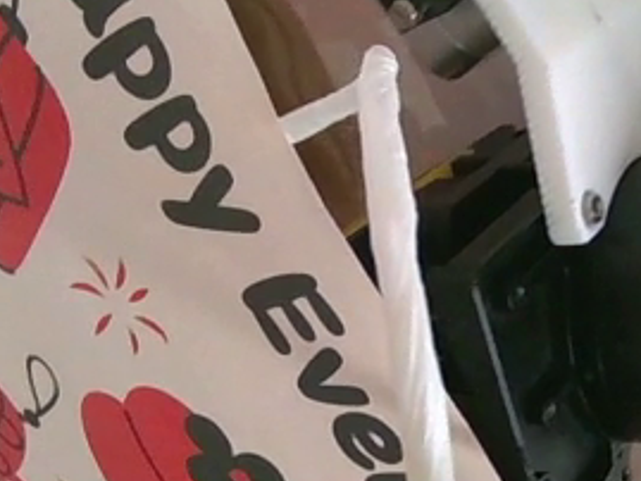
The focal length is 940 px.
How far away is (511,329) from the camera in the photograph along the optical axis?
149mm

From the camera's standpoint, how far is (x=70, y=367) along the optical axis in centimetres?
19.8

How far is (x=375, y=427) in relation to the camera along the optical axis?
0.155 m

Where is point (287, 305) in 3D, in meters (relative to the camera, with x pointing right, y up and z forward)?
(-0.005, -0.011, 0.154)

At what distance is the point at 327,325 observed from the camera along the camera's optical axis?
15.1 cm

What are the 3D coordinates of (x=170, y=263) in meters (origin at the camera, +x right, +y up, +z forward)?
(-0.025, -0.004, 0.167)

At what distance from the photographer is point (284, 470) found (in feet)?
0.563

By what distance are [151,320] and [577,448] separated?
3.20 inches

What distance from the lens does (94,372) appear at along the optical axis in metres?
0.193

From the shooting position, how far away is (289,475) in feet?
0.563

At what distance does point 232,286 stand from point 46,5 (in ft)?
0.178

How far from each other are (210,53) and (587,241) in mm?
70

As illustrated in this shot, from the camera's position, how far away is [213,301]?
164 mm

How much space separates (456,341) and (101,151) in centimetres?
6.9

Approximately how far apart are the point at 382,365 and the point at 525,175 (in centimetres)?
5.0

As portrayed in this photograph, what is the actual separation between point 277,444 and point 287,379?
0.051 ft

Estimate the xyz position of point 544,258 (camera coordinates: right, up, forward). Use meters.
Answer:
(0.039, -0.003, 0.158)

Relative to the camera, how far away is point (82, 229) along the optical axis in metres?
0.178
